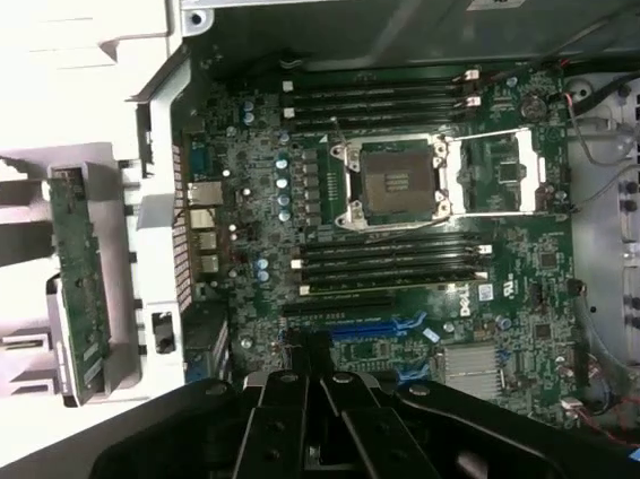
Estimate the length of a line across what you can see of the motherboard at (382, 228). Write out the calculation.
Real span ≈ 24.7 cm
Endpoints: (376, 71), (389, 378)
Apparent span = √((389 − 376)² + (378 − 71)²) = 307 px
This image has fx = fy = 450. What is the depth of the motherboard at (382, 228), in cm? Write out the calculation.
Distance from the camera = focal length × real span / apparent span = 450 × 24.7 / 307 = 36.2 cm
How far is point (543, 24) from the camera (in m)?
0.281
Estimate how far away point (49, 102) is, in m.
0.369
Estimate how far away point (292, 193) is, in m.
0.355
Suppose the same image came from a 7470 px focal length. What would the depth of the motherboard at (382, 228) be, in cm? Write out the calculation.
Distance from the camera = focal length × real span / apparent span = 7470 × 24.7 / 307 = 601.0 cm
